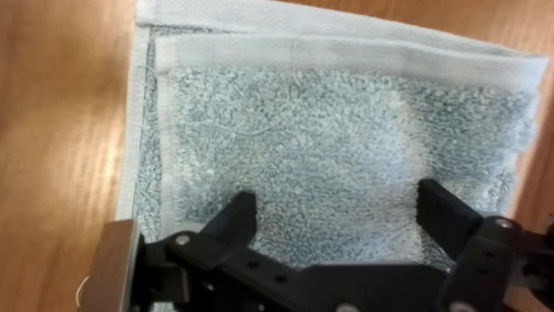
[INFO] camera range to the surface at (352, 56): 5.8 inches.
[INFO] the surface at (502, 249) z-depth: 3.7 inches.
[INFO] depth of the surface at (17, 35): 5.5 inches.
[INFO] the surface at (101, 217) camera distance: 6.1 inches.
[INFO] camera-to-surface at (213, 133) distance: 5.8 inches.
